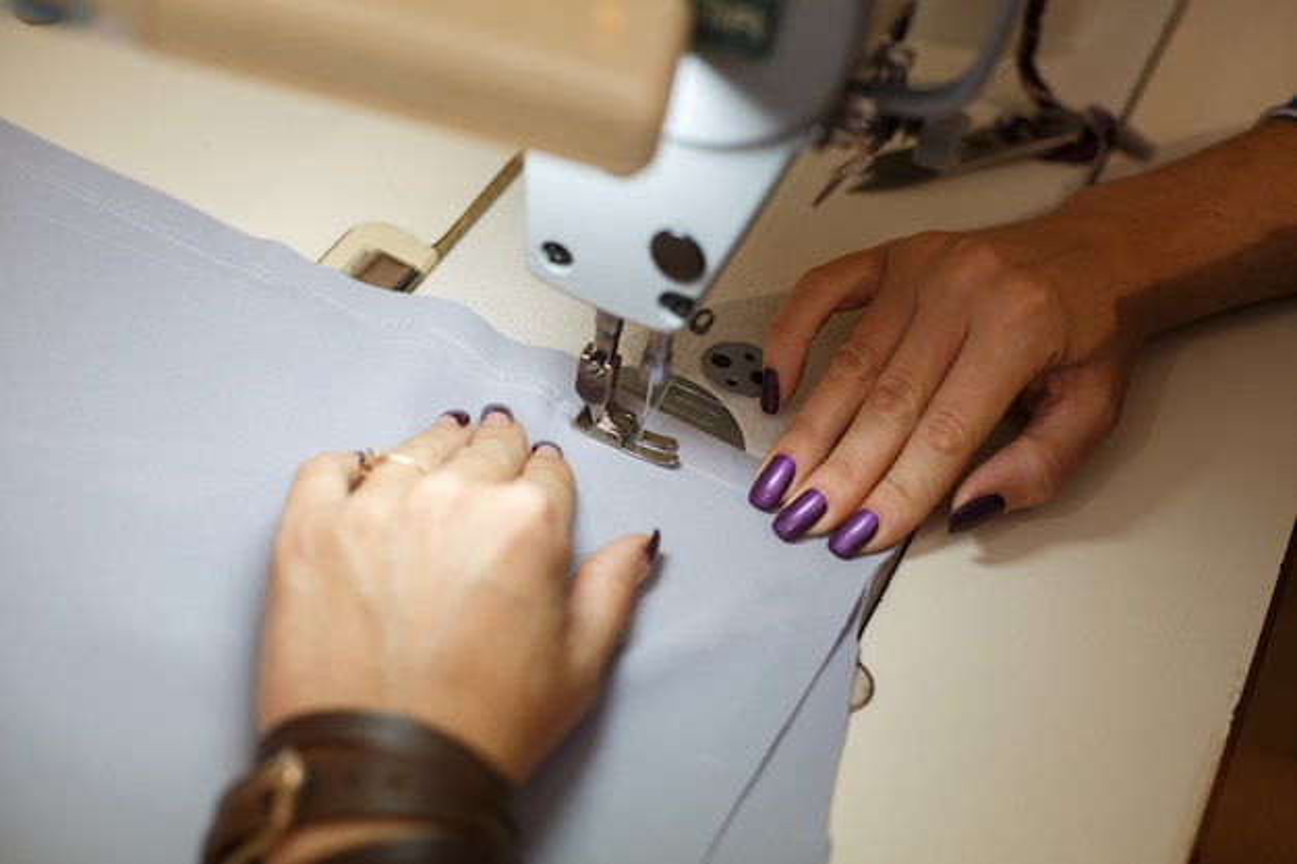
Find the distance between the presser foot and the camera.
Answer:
17.5 in.
